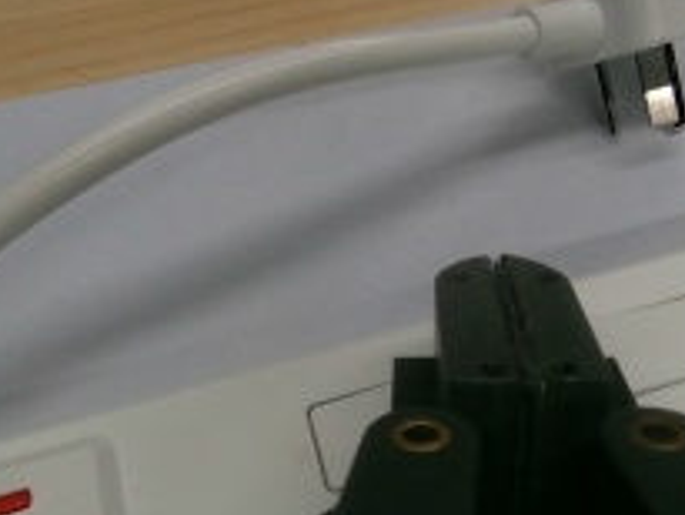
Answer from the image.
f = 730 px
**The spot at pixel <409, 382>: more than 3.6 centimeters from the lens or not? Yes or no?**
Yes

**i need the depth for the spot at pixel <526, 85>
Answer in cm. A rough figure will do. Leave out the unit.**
18

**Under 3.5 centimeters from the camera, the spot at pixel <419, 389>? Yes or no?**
No

